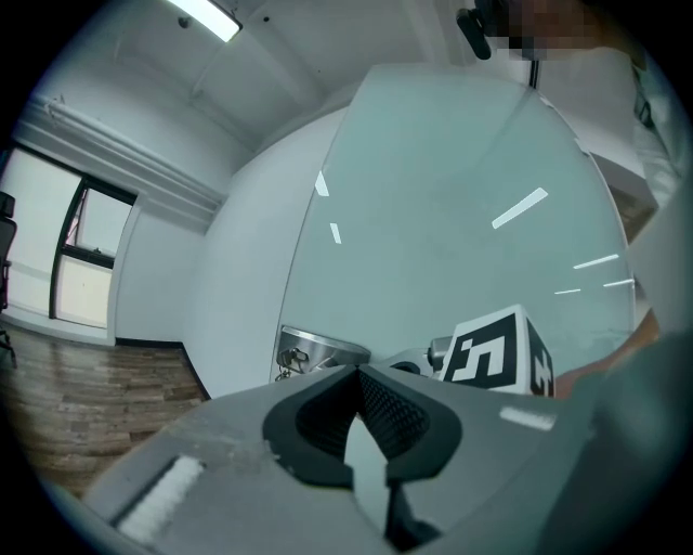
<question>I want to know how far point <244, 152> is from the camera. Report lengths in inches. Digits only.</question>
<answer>72.2</answer>
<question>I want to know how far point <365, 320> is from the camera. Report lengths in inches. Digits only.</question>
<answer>10.6</answer>
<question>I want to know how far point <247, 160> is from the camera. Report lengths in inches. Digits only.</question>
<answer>75.3</answer>
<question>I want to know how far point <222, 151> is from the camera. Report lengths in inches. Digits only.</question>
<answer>61.8</answer>
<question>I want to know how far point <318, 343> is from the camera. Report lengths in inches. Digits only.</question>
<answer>9.6</answer>
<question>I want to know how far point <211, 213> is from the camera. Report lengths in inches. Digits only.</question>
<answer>66.6</answer>
